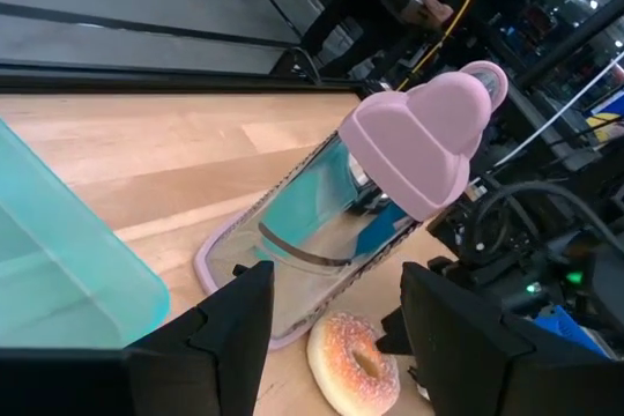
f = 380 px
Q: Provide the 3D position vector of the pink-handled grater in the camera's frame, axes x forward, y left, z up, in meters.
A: 0.206, -0.047, 0.022
